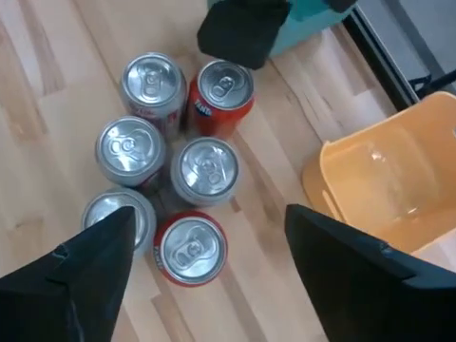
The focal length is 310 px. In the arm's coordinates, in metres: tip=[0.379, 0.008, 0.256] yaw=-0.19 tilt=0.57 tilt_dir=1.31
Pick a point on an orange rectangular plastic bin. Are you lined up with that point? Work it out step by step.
Orange rectangular plastic bin: pixel (405, 185)
Spot straight below the gripper: (192, 230)
Gap right in the picture ≈ 0.292 m
Gap up in the picture ≈ 0.062 m
Picture right, in the arm's axes = (cos(yaw), sin(yaw)) = (cos(-0.19), sin(-0.19)) = (0.982, -0.189)
Picture up, in the arm's axes = (-sin(yaw), cos(yaw)) = (0.189, 0.982)
Move = gap right × picture right + gap up × picture up = 0.292 × (0.982, -0.189) + 0.062 × (0.189, 0.982) = (0.298, 0.006) m
New position = tip + move = (0.379, 0.008) + (0.298, 0.006) = (0.677, 0.014) m
Distance to move = √(0.298² + 0.006²) = 0.298 m
Lined up (within 0.02 m)? 0.298 ≥ 0.02, so no
